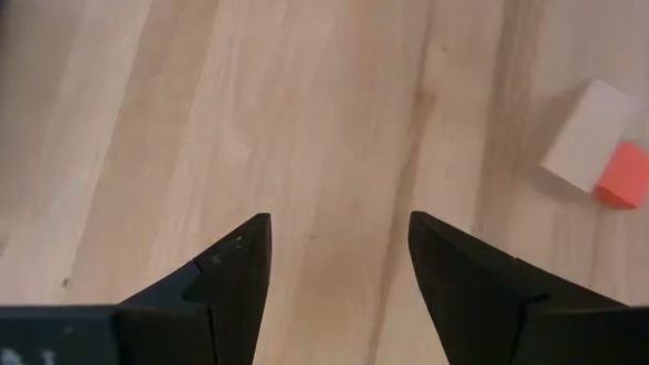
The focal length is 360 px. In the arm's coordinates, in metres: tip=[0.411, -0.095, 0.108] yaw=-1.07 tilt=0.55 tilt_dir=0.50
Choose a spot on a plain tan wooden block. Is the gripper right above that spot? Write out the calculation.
Plain tan wooden block: pixel (577, 158)
Going straight down, the gripper lands at: (322, 236)
Error right in the picture ≈ 0.132 m
Error up in the picture ≈ 0.039 m
Picture right, in the arm's axes = (cos(yaw), sin(yaw)) = (cos(-1.07), sin(-1.07)) = (0.480, -0.877)
Picture up, in the arm's axes = (-sin(yaw), cos(yaw)) = (0.877, 0.480)
Move = error right × picture right + error up × picture up = 0.132 × (0.480, -0.877) + 0.039 × (0.877, 0.480) = (0.098, -0.097) m
Target = tip + move = (0.411, -0.095) + (0.098, -0.097) = (0.509, -0.192) m
Distance to move = √(0.098² + (-0.097)²) = 0.138 m
Lined up (within 0.02 m)? 0.138 ≥ 0.02, so no
